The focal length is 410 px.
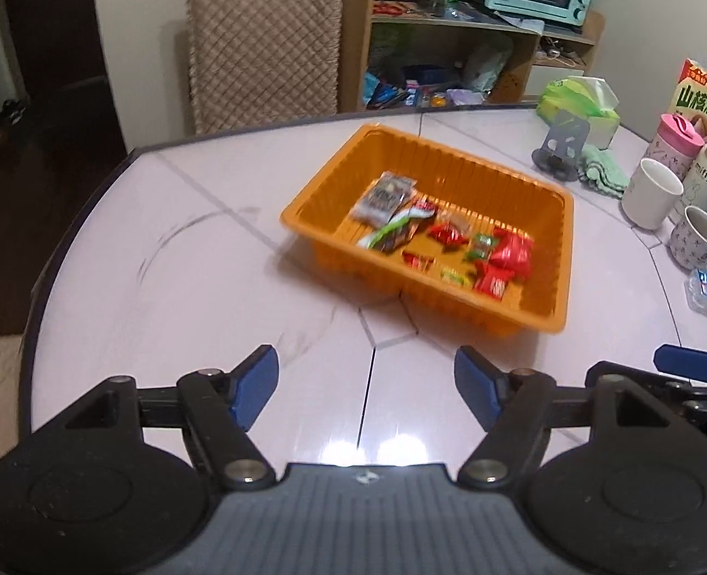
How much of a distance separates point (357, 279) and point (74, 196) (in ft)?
5.658

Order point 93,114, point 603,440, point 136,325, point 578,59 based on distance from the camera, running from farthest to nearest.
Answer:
point 93,114 > point 578,59 > point 136,325 > point 603,440

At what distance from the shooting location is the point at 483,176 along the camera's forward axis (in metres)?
0.458

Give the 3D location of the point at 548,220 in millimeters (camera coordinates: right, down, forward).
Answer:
(232, -76, 442)

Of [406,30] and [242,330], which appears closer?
[242,330]

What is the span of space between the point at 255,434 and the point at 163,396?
0.799ft

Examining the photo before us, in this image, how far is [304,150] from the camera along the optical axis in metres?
0.550

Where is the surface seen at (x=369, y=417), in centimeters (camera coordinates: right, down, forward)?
(1.3, 10.9, 33.2)

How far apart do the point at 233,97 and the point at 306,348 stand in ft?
3.118

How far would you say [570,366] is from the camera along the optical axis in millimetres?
369

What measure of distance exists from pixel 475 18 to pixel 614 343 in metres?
1.018

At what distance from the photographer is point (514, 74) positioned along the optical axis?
116.2cm

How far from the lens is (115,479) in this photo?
0.054 m

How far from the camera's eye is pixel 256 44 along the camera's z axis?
95.5cm

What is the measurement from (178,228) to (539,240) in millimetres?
423

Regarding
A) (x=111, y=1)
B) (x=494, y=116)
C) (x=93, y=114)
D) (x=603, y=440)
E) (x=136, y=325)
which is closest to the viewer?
(x=603, y=440)

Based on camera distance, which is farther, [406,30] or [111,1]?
[406,30]

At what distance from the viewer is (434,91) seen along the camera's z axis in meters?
1.242

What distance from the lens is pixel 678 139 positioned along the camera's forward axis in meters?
0.464

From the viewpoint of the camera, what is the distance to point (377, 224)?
450 millimetres

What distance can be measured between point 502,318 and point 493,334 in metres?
0.038

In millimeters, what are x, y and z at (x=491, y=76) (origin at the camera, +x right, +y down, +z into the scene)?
(475, -717, 1216)

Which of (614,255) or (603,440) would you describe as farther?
(614,255)
